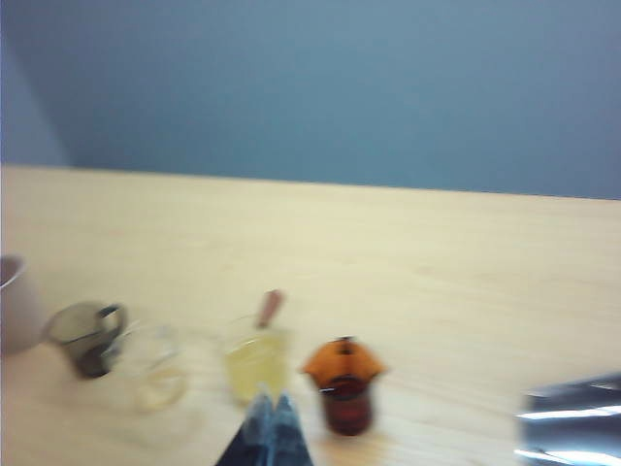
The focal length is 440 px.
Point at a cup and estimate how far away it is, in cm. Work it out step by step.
Pixel: (22, 310)
Edge pixels: (21, 257), (24, 348)
Span in the image = √((24 − 21)² + (348 − 257)²) = 91 px
Real span ≈ 10.6 cm
Distance = focal length × real span / span in the image = 440 × 10.6 / 91 = 51.3 cm
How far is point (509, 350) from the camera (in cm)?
43.8
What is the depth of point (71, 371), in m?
0.479
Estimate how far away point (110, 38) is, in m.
1.763
